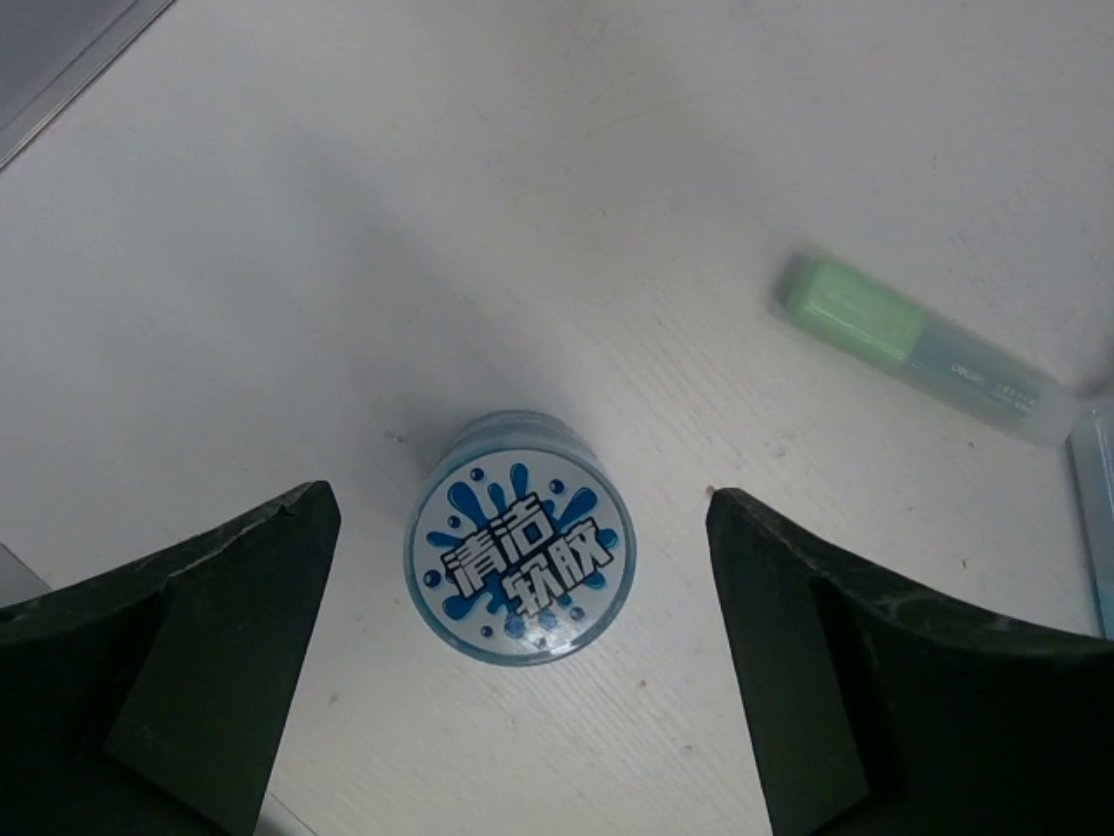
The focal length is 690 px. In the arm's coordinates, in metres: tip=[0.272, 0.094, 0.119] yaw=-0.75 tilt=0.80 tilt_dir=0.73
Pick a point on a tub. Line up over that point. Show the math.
Tub: at (523, 558)
Where the gripper would land: (513, 479)
Gap right in the image ≈ 0.003 m
Gap up in the image ≈ -0.022 m
Image right, in the arm's axes = (cos(yaw), sin(yaw)) = (cos(-0.75), sin(-0.75)) = (0.732, -0.682)
Image up, in the arm's axes = (-sin(yaw), cos(yaw)) = (0.682, 0.732)
Move = gap right * image right + gap up * image up = 0.003 * (0.732, -0.682) + (-0.022) * (0.682, 0.732) = (-0.013, -0.018) m
Goal = tip + move = (0.272, 0.094) + (-0.013, -0.018) = (0.259, 0.076) m
Distance to move = sqrt((-0.013)^2 + (-0.018)^2) = 0.022 m
Already lined up (within 0.02 m)? 0.022 >= 0.02, so no
